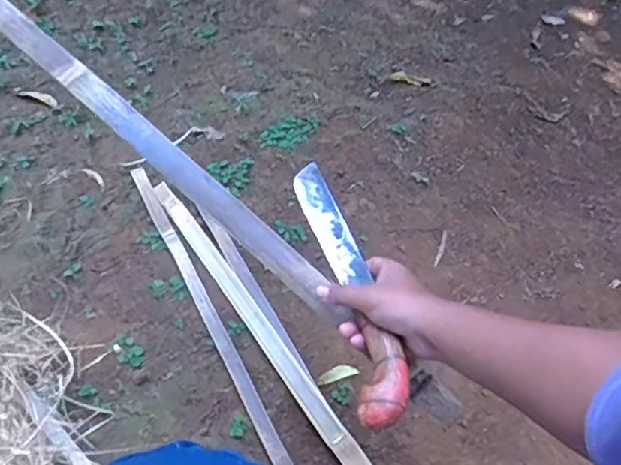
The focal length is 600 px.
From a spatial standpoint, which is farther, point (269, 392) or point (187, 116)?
point (187, 116)

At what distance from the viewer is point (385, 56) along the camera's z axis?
146.6 centimetres

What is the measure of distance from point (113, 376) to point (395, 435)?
0.427m

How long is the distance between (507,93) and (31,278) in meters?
1.055

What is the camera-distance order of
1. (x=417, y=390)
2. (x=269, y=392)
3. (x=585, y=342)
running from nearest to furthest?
1. (x=585, y=342)
2. (x=417, y=390)
3. (x=269, y=392)

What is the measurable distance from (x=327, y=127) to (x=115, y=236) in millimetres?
494

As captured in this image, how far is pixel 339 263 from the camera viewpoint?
2.167ft

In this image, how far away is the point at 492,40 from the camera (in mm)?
1506

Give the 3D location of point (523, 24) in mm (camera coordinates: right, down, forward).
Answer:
(550, -540, 1545)

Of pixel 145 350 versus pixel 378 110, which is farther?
pixel 378 110

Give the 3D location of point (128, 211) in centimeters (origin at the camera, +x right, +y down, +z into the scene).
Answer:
(-33.1, -3.8, 108.9)

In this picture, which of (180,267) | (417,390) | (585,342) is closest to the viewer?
(585,342)

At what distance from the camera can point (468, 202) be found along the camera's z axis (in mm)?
1149

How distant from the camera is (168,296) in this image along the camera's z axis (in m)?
0.983

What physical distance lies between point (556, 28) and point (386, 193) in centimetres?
77.1

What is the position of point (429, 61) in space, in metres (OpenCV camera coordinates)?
(0.289, -0.418, 1.453)

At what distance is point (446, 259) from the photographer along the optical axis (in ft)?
3.487

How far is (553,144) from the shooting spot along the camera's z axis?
49.80 inches

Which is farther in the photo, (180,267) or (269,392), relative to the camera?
(180,267)

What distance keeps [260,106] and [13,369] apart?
0.735 metres

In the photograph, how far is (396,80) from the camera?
54.90 inches

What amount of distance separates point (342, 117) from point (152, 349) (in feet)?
2.132

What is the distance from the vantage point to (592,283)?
1.044 meters
